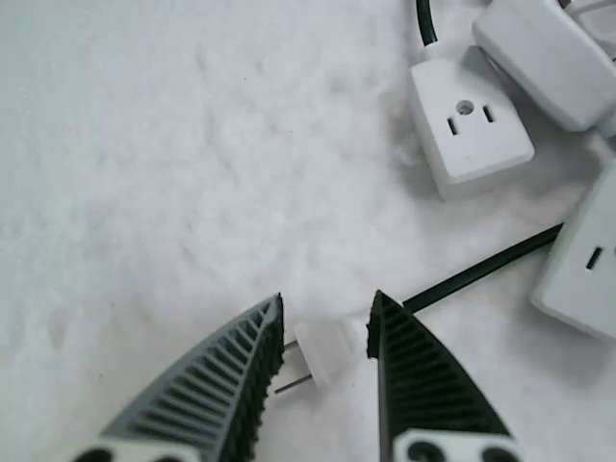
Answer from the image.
By my estimate, the outlet socket at [472, 119] is 134 mm from the camera.
The white table at [145, 144] lies at roughly 180 mm from the camera.
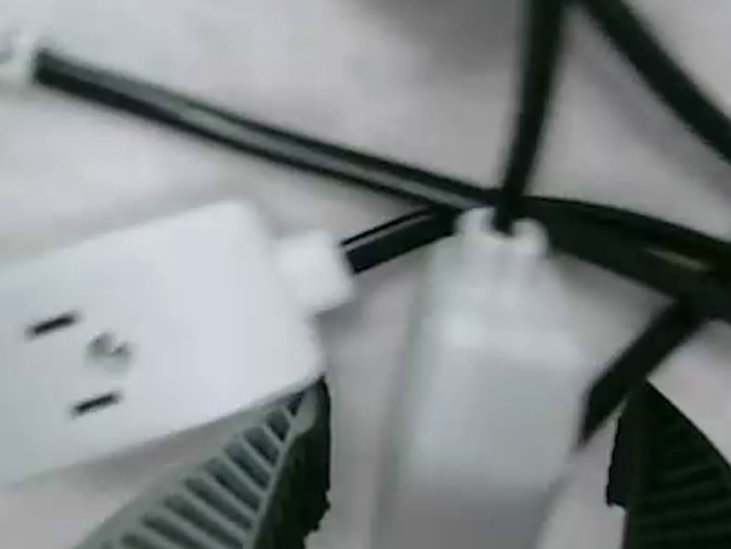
By my estimate, the point at [451, 248] is 116 mm from the camera.
The outlet socket at [110, 351] lies at roughly 110 mm from the camera.
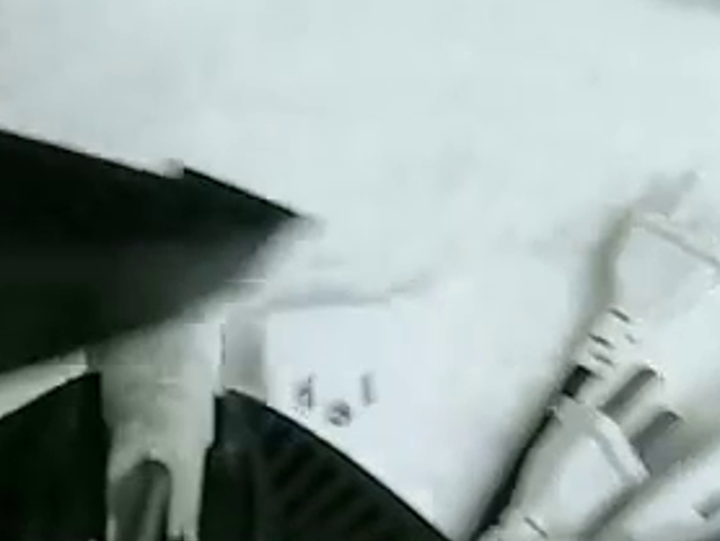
By my estimate, the point at [672, 381] is 264 mm from the camera.
The point at [154, 107] lies at roughly 291 mm from the camera.
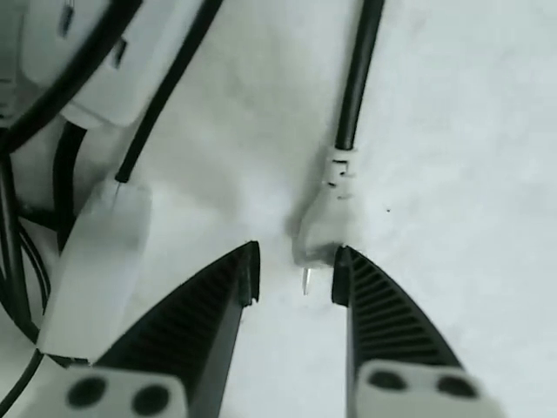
By my estimate, the point at [379, 46] is 97 mm from the camera.
The small white two-prong plug at [323, 229] lies at roughly 129 mm from the camera.
